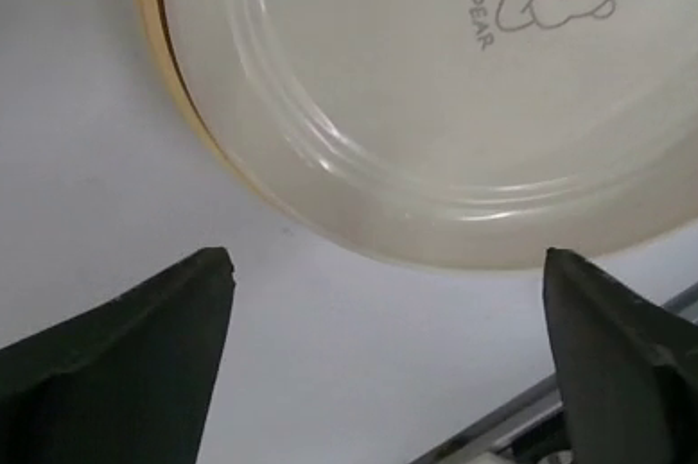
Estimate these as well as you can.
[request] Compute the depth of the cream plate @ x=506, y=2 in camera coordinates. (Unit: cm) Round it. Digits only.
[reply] 22
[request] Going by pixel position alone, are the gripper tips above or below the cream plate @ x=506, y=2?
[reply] below
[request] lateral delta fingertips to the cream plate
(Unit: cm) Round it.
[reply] right by 4
